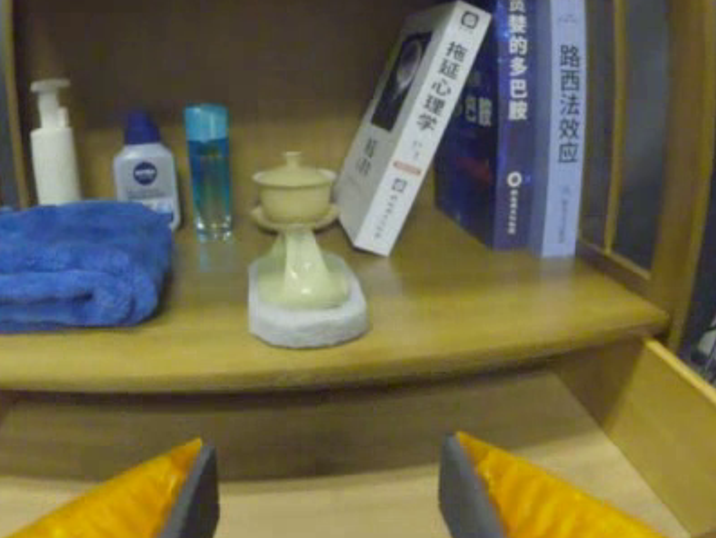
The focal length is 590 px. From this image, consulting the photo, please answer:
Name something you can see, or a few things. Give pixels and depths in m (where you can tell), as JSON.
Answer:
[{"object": "folded blue towel", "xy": [45, 268], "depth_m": 0.339}, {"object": "white book", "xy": [410, 125], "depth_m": 0.467}, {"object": "white pump bottle", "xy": [55, 147], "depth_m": 0.508}, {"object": "pulled-out drawer", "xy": [316, 535], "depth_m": 0.341}, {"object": "stand", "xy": [302, 255], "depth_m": 0.362}, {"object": "slim clear blue bottle", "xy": [206, 170]}]

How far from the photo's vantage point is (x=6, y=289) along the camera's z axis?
326 mm

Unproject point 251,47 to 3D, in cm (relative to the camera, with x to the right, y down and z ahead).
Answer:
(-11.1, -26.7, 57.7)

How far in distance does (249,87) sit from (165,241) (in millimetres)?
254

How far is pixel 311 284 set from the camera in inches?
13.86

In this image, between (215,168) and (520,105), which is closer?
(520,105)

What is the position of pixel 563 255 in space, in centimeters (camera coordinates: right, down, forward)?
(17.9, -1.1, 49.4)

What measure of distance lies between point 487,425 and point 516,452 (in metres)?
0.04

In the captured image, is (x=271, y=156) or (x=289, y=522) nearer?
(x=289, y=522)

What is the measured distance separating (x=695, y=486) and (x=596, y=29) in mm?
394

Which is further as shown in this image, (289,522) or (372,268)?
(372,268)

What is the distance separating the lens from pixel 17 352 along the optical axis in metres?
0.33

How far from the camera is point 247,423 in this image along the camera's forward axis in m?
0.45

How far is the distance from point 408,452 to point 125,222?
28.8cm

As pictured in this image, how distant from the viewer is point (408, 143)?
0.47 meters

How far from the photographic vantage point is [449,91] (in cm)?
46.2

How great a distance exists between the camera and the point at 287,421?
457mm

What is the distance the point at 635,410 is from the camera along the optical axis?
15.06 inches
